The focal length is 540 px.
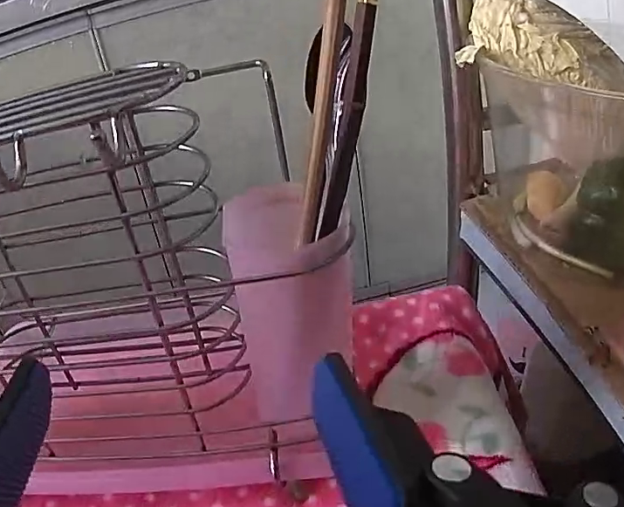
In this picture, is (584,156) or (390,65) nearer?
(584,156)

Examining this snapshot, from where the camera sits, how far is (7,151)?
0.835 m

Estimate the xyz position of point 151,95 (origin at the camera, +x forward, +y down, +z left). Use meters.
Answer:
(0.183, -0.058, 0.057)

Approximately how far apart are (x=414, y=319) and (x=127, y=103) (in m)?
0.295

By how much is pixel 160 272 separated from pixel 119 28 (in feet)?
1.567

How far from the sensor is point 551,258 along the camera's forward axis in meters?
0.405

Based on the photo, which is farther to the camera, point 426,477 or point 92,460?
point 92,460

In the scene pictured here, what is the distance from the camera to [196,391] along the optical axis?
33.1 cm

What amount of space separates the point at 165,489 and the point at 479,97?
1.364 ft

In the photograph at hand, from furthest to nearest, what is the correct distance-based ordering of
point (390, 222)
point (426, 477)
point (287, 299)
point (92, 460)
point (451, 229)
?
point (390, 222) → point (451, 229) → point (92, 460) → point (287, 299) → point (426, 477)

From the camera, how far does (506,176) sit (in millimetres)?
453

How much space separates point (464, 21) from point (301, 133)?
54.6cm

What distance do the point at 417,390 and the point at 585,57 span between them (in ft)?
0.908

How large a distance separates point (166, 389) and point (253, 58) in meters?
0.673

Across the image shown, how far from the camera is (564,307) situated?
369 mm

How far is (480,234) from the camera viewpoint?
1.577 ft

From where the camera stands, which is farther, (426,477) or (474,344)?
(474,344)

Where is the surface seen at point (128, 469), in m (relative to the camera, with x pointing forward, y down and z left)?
(0.285, 0.128, 0.102)

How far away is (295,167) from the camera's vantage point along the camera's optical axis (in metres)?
0.983

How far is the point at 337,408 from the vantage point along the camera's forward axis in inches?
4.33

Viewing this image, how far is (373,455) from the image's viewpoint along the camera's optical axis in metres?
0.089

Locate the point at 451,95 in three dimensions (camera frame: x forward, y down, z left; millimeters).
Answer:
(479, -143, -135)

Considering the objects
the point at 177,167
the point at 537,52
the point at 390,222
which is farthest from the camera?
the point at 390,222
